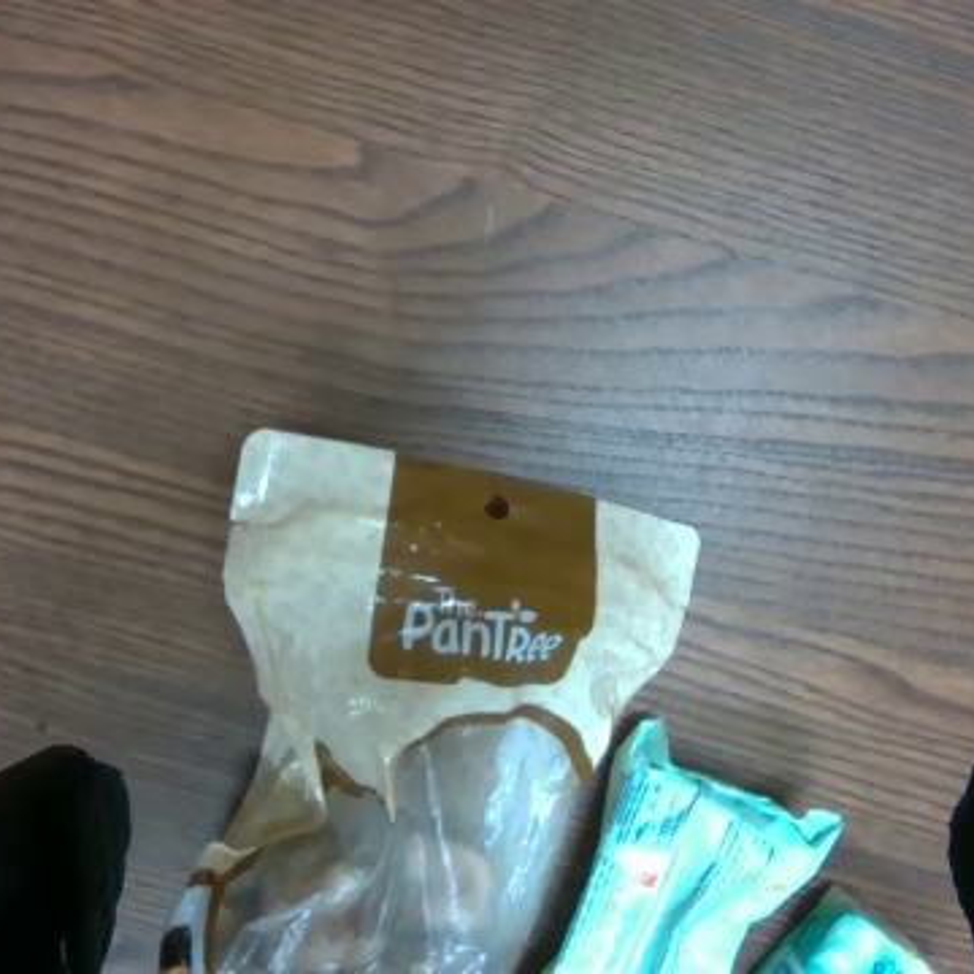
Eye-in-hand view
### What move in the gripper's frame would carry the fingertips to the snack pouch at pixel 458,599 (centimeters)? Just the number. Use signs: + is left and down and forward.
[+2.0, +6.7, +14.2]

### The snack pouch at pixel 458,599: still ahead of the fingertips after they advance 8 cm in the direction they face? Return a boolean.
true

